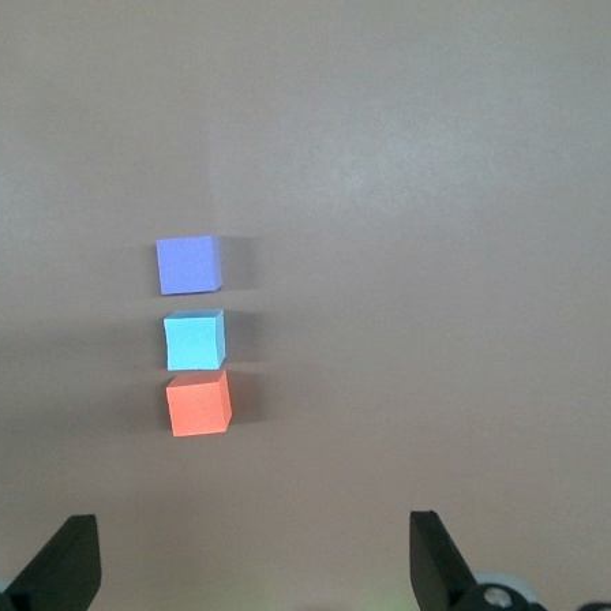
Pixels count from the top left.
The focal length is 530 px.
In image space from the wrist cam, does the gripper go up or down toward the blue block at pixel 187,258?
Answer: Up.
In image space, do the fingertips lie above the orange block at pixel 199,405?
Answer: No.
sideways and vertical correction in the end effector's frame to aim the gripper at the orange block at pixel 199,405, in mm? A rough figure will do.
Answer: 88 mm to the left, 78 mm down.
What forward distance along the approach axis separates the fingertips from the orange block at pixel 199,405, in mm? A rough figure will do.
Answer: Roughly 434 mm.
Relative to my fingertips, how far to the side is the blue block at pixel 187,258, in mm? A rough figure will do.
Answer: 96 mm to the left.
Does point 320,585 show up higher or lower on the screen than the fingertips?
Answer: Lower.
